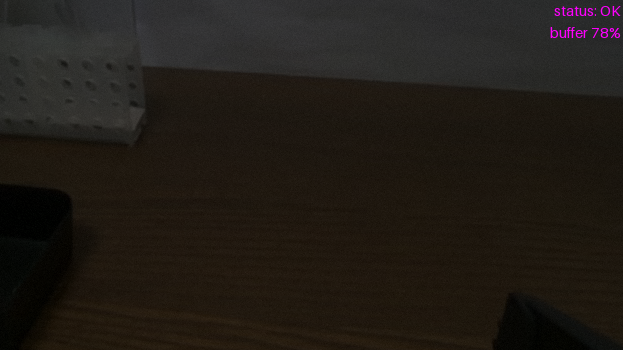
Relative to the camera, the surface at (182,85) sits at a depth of 0.58 metres.
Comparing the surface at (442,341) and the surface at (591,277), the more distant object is the surface at (591,277).
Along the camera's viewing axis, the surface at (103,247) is 0.35 metres out.
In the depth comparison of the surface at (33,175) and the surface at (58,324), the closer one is the surface at (58,324).
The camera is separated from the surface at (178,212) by 0.39 metres.
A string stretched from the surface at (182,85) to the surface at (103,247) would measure 0.28 metres.
